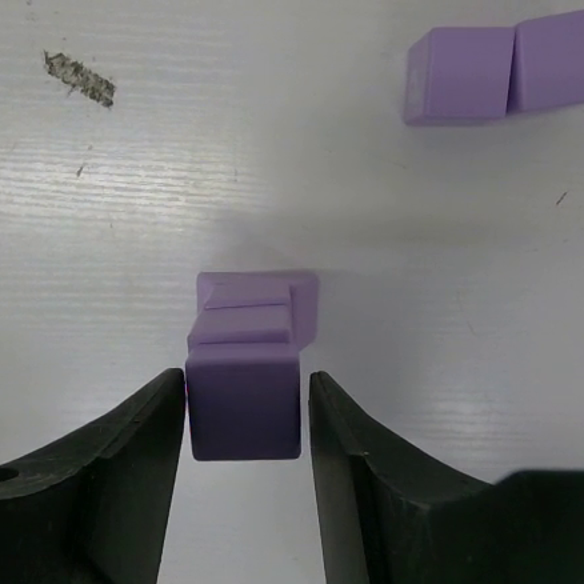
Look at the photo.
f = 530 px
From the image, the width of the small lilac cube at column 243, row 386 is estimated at 0.029 m.
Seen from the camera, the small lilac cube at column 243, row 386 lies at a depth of 0.136 m.
